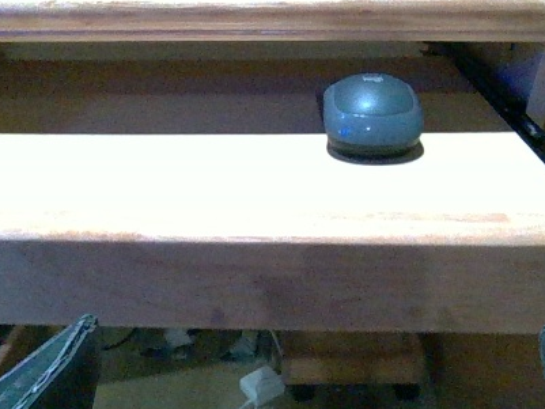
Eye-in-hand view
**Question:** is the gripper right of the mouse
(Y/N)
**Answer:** N

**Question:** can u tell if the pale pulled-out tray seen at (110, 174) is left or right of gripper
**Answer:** My answer: left.

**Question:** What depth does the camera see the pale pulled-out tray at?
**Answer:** Estimated at 291 millimetres.

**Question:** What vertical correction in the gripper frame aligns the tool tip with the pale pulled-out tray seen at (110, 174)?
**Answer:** Shift 57 millimetres down.

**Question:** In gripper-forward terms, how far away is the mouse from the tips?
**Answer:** Roughly 201 millimetres.

